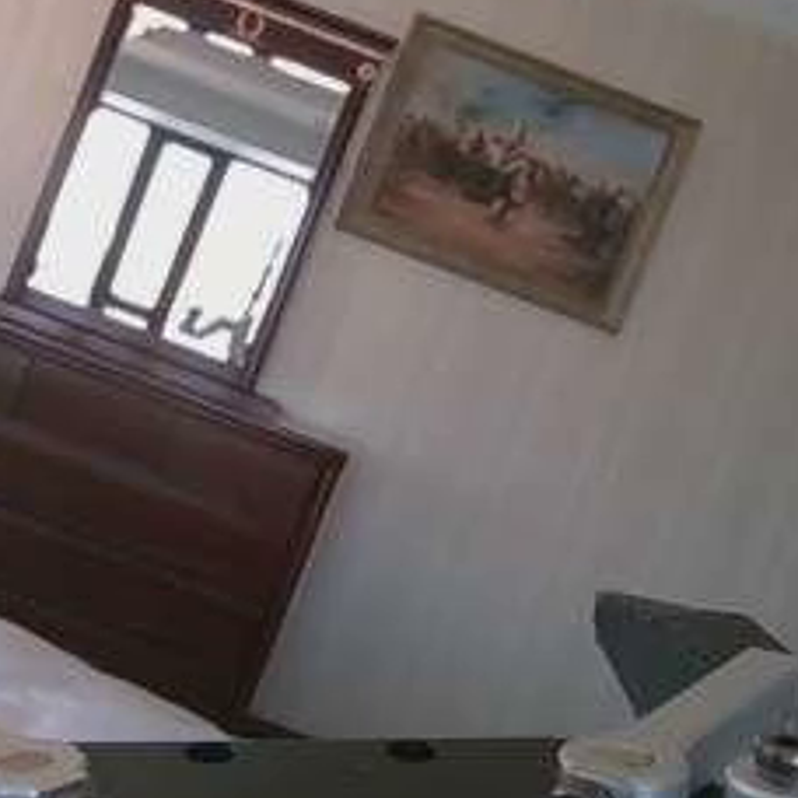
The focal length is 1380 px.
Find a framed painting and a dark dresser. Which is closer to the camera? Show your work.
Framed painting: at (519, 173), depth ≈ 365.1 cm
Dark dresser: at (113, 505), depth ≈ 319.6 cm
Depths: 319.6 < 365.1
Answer: dark dresser
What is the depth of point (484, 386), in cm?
367.3
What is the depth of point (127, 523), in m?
3.198
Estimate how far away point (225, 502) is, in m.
3.199
